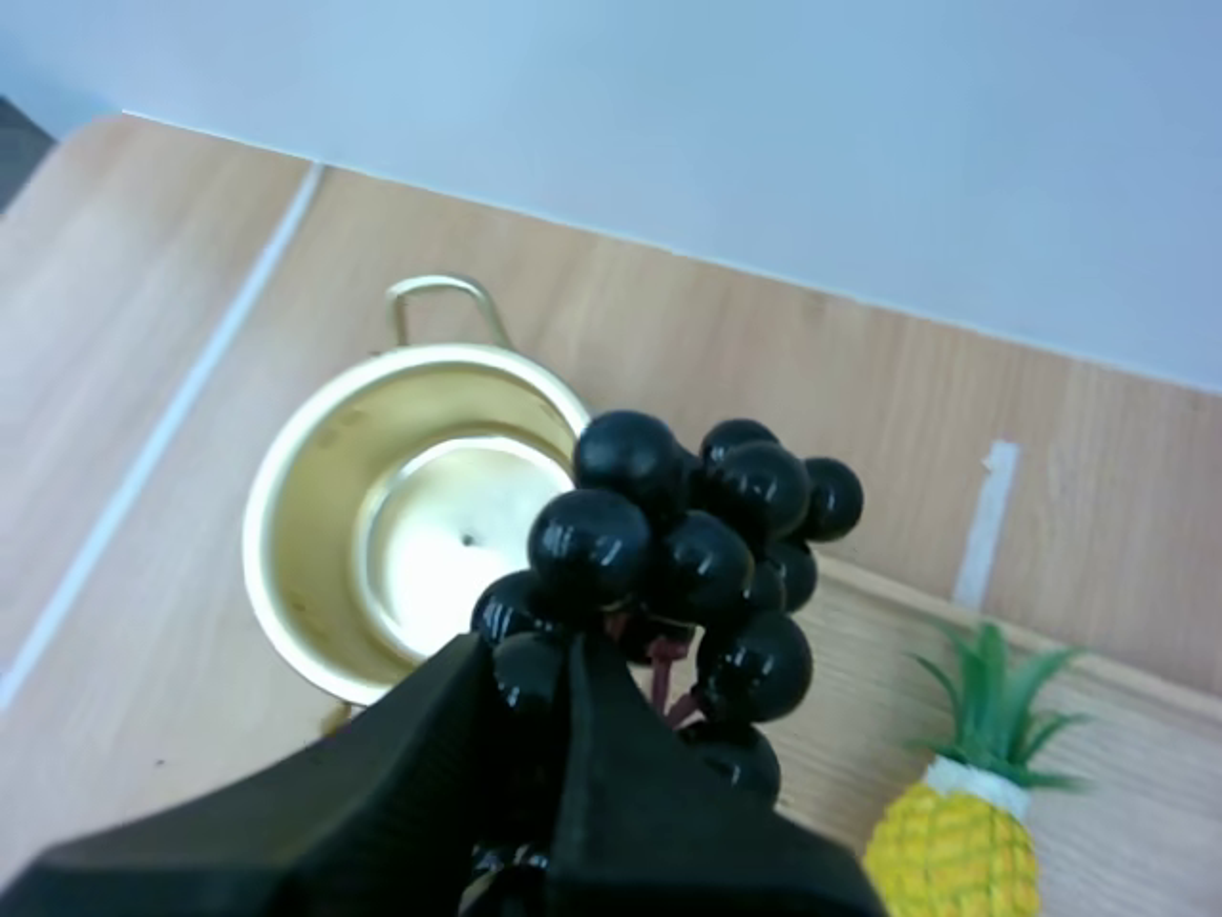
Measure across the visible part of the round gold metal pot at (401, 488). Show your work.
Real size ≈ 16.2 cm
Edge pixels: (281, 654), (514, 354)
Apparent size = √((514 - 281)² + (654 - 354)²) = 380 px
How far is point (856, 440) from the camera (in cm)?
37.5
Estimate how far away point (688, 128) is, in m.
0.334
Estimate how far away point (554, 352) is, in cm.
41.9
